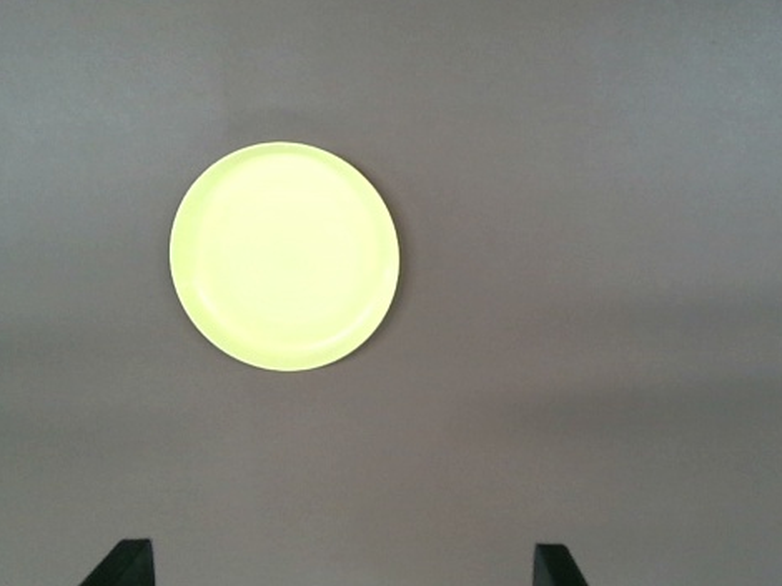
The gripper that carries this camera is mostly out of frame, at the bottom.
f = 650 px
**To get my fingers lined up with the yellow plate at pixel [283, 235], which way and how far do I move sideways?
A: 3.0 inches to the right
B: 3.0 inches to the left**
B

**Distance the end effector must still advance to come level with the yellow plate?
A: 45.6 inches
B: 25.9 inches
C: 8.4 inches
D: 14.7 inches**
D

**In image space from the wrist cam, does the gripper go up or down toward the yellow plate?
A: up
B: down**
A

